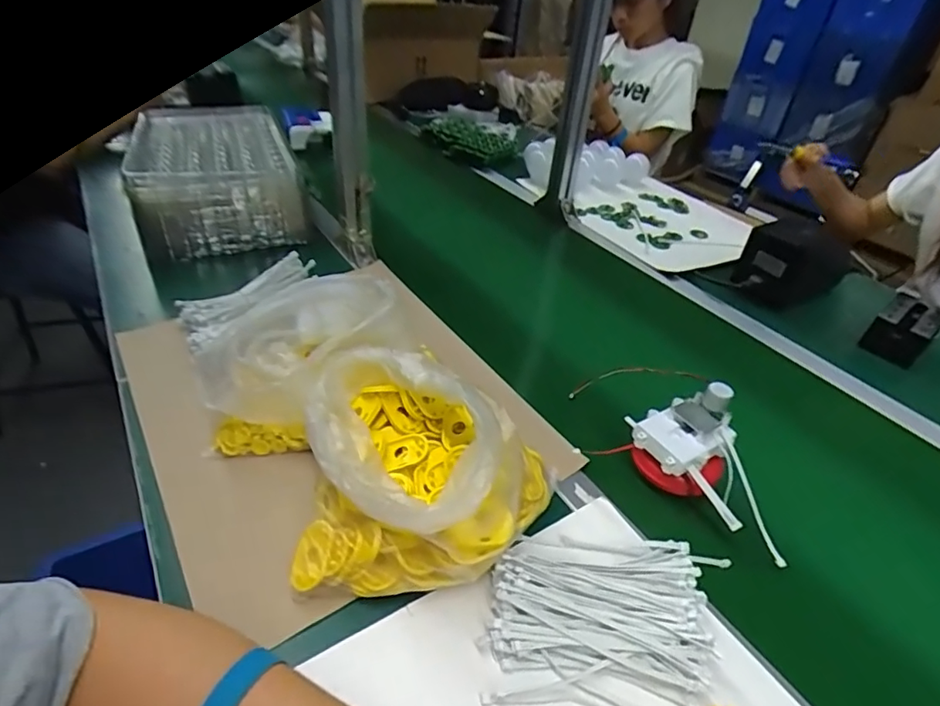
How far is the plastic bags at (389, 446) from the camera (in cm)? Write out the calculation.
Endpoints: (288, 256), (471, 582)
Physical size ≈ 35.9 cm
Size in pixels = √((471 − 288)² + (582 − 256)²) = 374 px
Focal length ≈ 530 px
Distance = focal length × physical size ÷ size in pixels = 530 × 35.9 ÷ 374 = 50.9 cm
